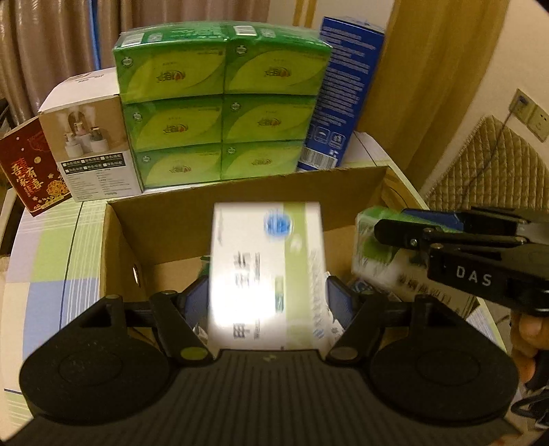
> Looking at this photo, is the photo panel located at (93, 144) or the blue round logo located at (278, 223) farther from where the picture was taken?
the photo panel
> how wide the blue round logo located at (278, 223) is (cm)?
~1.6 cm
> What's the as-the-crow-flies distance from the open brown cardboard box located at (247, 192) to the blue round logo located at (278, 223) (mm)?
~119 mm
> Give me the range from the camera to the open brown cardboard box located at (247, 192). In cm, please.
~26.1 cm
